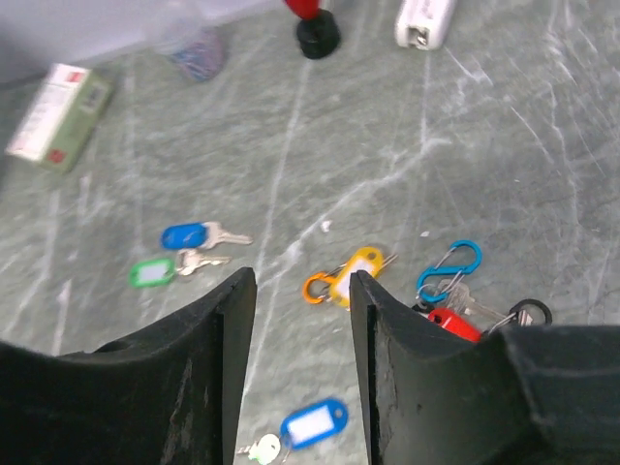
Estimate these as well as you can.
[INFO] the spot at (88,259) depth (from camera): 14.4 inches.
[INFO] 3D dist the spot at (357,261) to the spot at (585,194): 6.4 inches.
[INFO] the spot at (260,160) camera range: 13.5 inches.
